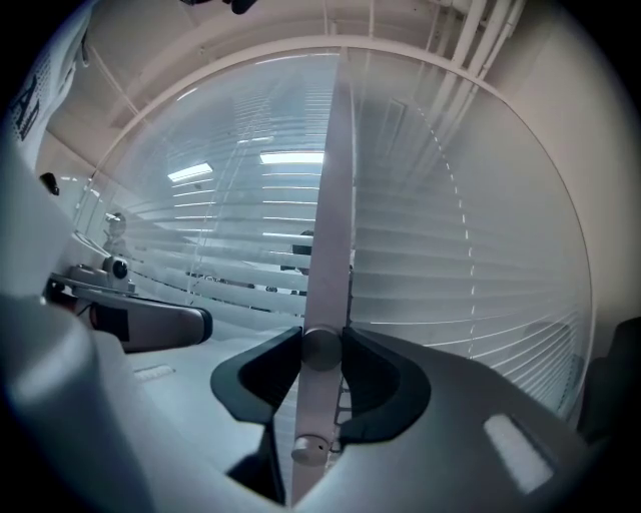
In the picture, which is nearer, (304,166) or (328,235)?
(328,235)

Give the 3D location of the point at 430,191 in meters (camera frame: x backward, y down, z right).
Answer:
(-0.167, -0.082, 0.144)

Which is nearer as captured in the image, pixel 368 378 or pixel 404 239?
pixel 368 378

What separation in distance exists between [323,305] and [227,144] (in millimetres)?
330

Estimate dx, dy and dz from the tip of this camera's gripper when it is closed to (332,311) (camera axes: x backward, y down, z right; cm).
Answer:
(-0.4, -1.0, 1.5)

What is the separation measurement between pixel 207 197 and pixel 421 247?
0.994 ft

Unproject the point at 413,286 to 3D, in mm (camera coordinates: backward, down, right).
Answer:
(-137, 32, 92)

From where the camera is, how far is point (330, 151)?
0.131 metres

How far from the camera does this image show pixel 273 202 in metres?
0.182

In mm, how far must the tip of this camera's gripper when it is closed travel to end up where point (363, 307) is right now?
55

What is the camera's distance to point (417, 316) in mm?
131

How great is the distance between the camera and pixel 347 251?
0.117 m

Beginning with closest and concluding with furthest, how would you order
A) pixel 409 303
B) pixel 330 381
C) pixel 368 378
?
pixel 368 378 → pixel 330 381 → pixel 409 303

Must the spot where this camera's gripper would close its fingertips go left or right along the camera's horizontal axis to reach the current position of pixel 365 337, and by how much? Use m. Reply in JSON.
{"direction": "right", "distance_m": 0.033}

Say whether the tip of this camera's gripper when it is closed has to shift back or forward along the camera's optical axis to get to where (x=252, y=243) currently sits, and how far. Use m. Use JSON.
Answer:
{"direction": "forward", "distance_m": 0.064}

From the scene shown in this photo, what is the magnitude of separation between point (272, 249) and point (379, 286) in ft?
0.392

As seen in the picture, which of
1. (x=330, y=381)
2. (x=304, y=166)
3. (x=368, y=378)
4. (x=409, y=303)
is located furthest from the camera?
(x=304, y=166)

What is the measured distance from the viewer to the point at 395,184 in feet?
0.554

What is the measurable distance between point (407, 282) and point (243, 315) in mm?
175

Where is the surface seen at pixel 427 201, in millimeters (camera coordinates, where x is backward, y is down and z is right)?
(-163, -66, 133)

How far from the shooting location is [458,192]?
16.2 cm

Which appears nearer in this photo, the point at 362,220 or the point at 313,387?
the point at 313,387

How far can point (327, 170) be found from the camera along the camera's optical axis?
0.416ft

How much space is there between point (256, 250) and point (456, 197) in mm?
271

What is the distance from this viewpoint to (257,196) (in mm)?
187

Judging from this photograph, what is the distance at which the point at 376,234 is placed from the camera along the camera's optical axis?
0.152 m

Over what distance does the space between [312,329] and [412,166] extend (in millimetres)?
236
